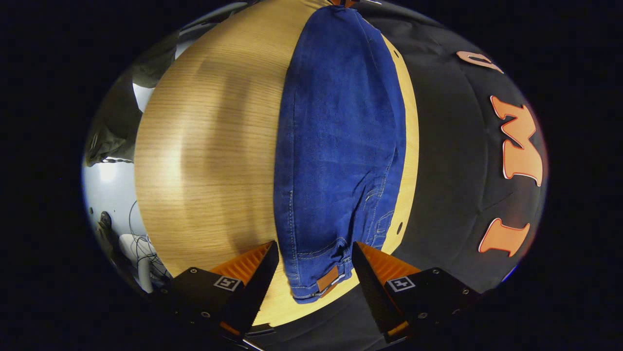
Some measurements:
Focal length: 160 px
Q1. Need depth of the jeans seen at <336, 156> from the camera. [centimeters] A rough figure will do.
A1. 15 cm

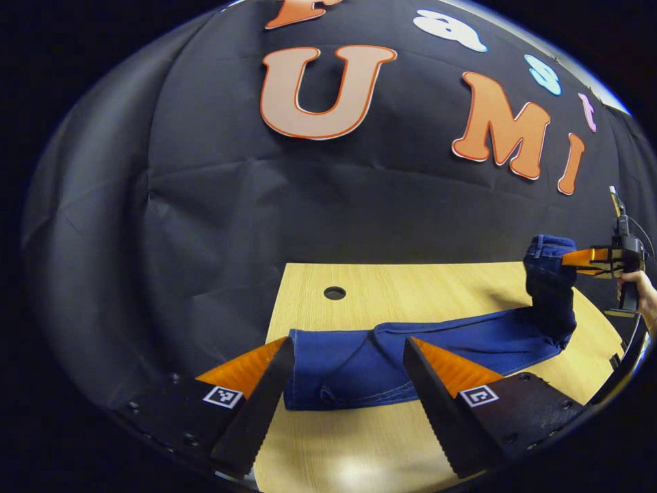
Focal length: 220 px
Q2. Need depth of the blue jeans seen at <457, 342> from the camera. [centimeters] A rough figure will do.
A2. 36 cm

